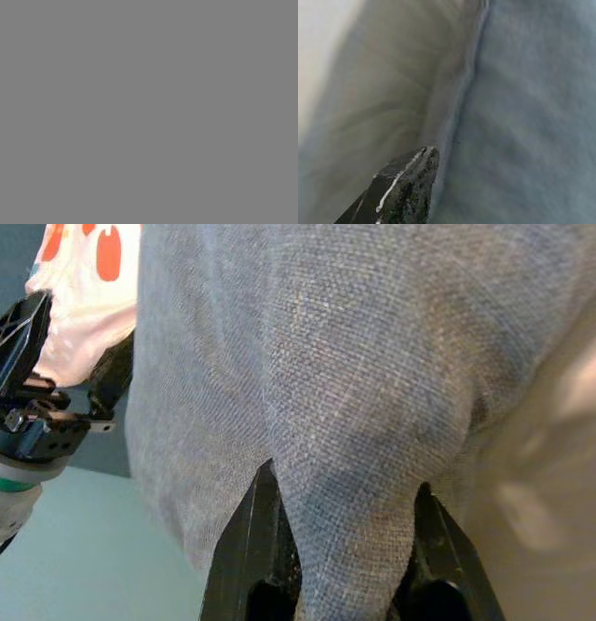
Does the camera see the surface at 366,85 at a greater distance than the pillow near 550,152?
Yep
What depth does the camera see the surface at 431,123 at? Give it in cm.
The camera is 18.6cm from the surface at 431,123.
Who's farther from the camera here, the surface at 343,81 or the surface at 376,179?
It's the surface at 343,81.
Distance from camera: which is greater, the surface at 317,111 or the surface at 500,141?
The surface at 317,111 lies farther out.
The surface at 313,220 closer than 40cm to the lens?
Yep
